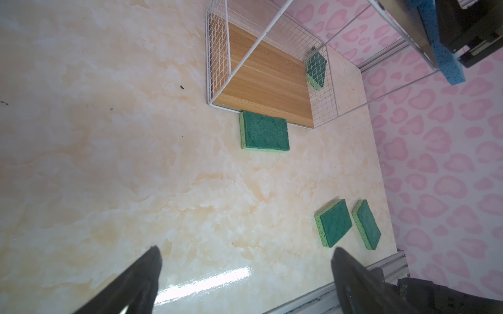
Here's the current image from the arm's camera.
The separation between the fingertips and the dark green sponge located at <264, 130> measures 289 mm.
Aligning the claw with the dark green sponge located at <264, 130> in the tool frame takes 37 mm right and 32 mm down.
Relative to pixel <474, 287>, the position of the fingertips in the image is higher.
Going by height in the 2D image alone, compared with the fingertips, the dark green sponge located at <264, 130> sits higher.
